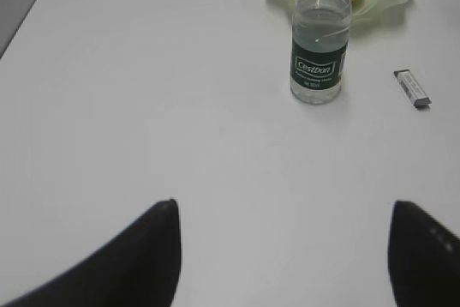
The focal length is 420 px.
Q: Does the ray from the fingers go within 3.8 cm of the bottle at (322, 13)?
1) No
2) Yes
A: 1)
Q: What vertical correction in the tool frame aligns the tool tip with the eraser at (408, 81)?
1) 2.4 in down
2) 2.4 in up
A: 1)
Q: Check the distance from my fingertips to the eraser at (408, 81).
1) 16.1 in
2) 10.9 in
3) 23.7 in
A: 1)
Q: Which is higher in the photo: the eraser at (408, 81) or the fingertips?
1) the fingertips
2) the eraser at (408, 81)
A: 2)
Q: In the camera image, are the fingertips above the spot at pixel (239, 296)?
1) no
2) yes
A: 2)
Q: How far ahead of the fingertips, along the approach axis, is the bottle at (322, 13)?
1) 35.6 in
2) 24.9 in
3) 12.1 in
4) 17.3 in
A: 3)
